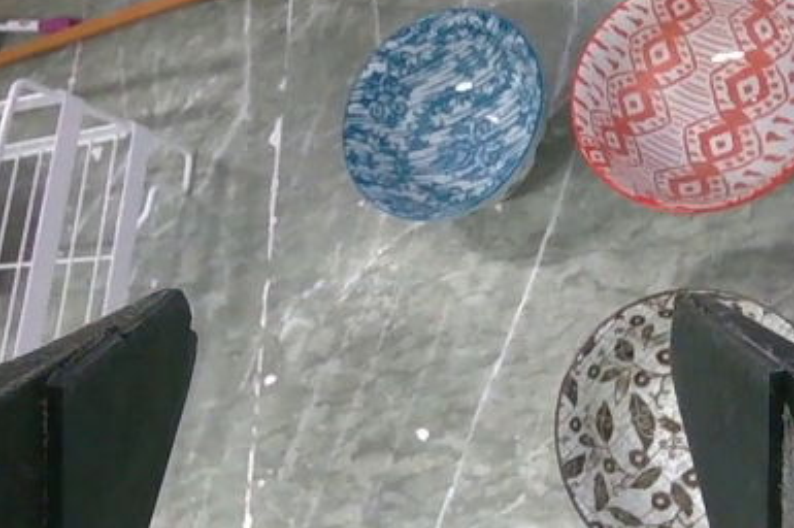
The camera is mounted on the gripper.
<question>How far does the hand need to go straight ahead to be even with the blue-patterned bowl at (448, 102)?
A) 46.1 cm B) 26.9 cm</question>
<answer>B</answer>
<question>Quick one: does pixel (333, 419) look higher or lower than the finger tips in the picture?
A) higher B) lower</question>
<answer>B</answer>
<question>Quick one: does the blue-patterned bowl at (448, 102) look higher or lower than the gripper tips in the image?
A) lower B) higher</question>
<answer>B</answer>
